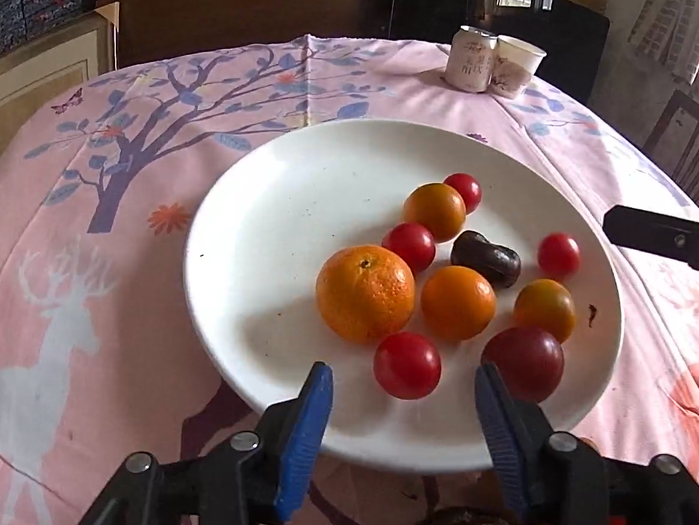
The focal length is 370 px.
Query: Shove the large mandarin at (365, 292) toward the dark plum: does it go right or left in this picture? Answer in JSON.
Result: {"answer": "right"}
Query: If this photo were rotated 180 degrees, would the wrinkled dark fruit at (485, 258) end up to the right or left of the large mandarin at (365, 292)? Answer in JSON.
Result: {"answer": "left"}
